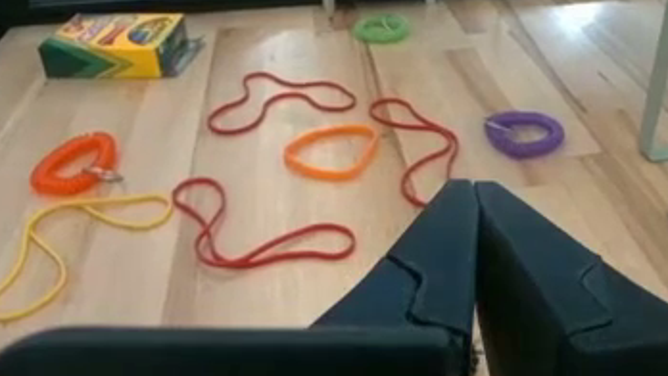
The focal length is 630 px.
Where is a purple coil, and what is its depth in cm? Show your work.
Position in the image: (515, 119)
Edge pixels: (486, 135), (563, 135)
Size in the image = 563 − 486 = 77 px
Physical size ≈ 5.4 cm
Depth = focal length × physical size / size in the image = 630 × 5.4 / 77 = 44.2 cm
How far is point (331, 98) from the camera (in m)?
0.485
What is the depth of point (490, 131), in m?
0.440
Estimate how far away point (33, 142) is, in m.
0.428
